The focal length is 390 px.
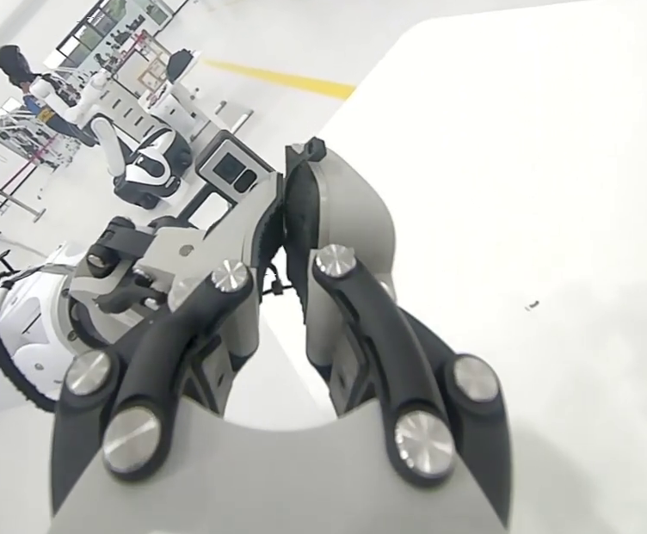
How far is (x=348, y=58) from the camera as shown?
87.08 inches

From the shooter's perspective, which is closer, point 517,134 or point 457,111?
point 517,134

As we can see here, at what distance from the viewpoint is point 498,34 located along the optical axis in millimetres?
521

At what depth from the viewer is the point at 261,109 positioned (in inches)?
104.62

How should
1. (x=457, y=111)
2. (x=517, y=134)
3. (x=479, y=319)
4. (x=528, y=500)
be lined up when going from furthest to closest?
(x=457, y=111) → (x=517, y=134) → (x=479, y=319) → (x=528, y=500)

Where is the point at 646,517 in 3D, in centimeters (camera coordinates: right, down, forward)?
(18.6, 13.8, 29.2)

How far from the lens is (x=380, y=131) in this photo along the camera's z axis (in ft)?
1.938

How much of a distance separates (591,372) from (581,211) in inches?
5.38

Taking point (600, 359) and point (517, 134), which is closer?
point (600, 359)

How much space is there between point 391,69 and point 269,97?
2278 mm

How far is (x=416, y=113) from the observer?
0.558 meters

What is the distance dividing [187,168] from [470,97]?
9.317ft

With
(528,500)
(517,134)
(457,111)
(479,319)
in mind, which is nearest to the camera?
(528,500)

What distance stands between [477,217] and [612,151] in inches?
5.18

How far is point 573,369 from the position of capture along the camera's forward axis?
33.7 centimetres

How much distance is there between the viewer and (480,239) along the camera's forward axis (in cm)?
42.0

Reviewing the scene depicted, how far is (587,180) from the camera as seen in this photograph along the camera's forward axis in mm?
378

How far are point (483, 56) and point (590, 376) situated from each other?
16.68 inches

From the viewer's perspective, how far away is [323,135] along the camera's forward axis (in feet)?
2.259

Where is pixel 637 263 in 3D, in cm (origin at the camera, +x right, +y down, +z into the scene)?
(24.0, -1.0, 33.5)

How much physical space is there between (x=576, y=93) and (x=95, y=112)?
3074mm

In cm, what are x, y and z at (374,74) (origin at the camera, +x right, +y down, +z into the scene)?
(9.9, -36.6, 67.7)
